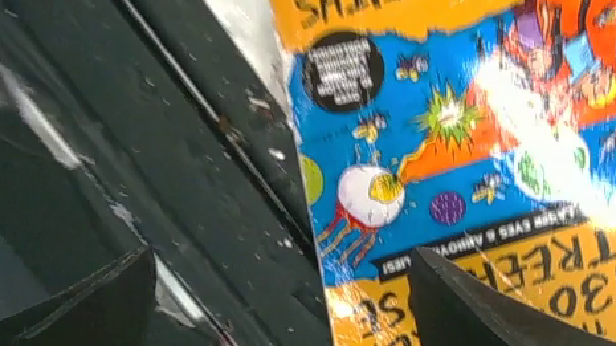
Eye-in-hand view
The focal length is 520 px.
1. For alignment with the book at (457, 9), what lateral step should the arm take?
right 0.063 m
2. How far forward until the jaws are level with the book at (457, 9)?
0.090 m
